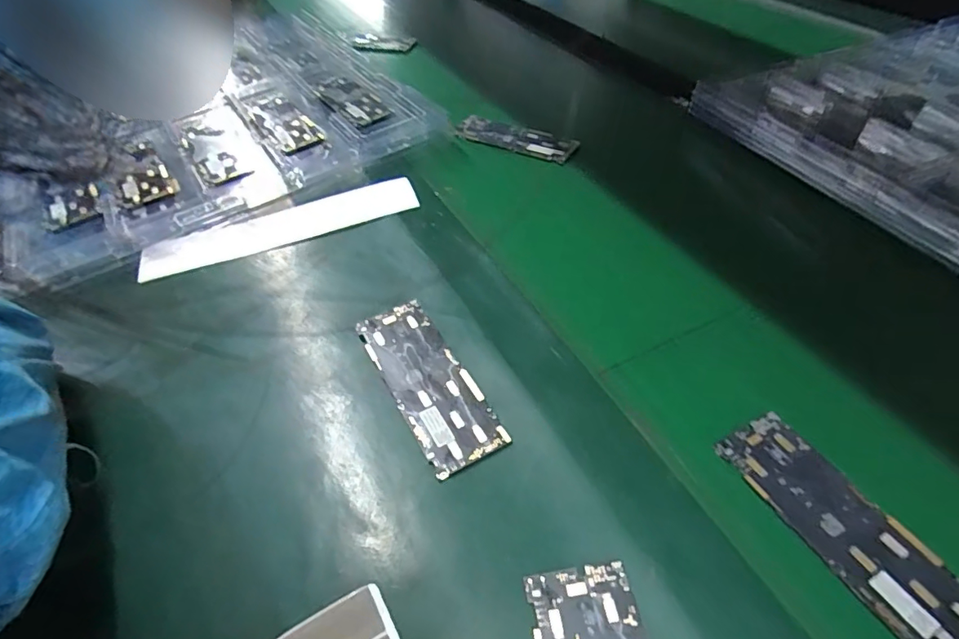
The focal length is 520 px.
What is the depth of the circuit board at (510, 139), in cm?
51.0
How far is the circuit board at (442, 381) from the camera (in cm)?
30.5
